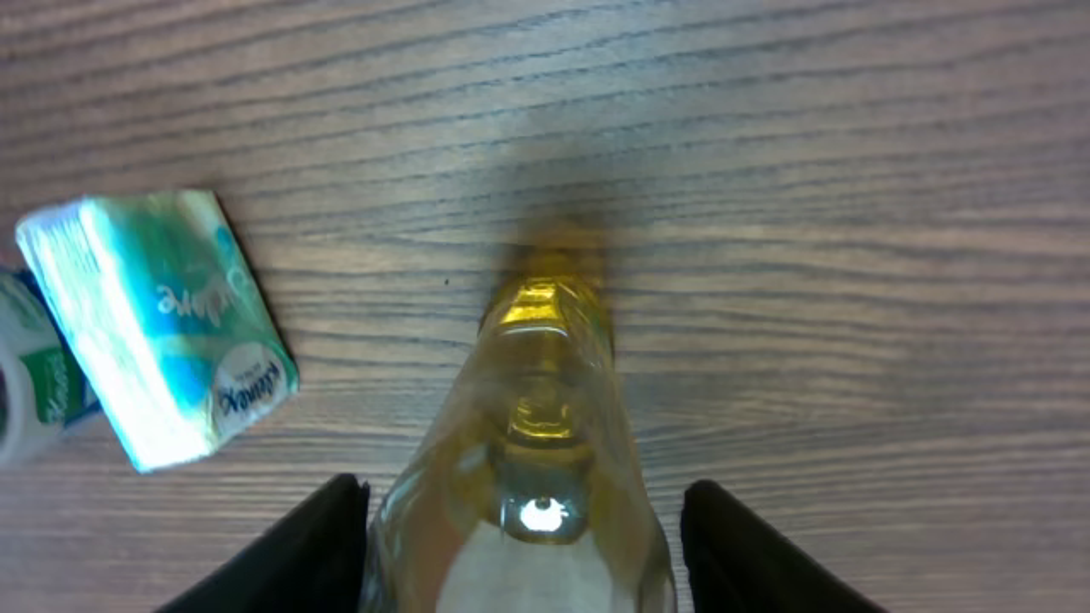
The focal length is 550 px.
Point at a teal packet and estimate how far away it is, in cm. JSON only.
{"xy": [133, 256], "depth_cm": 14.4}
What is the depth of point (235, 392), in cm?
16.5
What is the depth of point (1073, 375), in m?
0.187
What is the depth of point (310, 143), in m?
0.181
